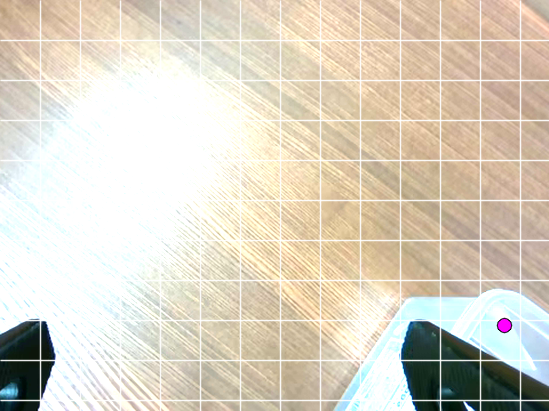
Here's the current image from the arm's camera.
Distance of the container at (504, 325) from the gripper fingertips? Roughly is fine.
around 33 cm
